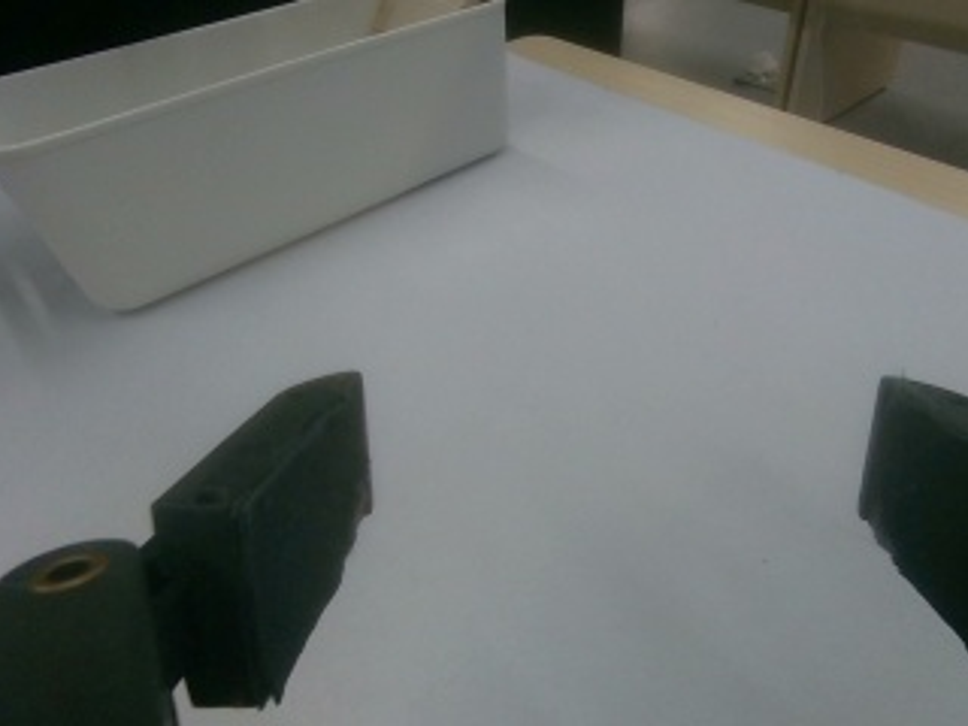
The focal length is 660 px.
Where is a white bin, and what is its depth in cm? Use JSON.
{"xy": [186, 146], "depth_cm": 30.4}
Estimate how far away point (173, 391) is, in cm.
28.8
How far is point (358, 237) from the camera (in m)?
0.371
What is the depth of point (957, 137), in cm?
188.8
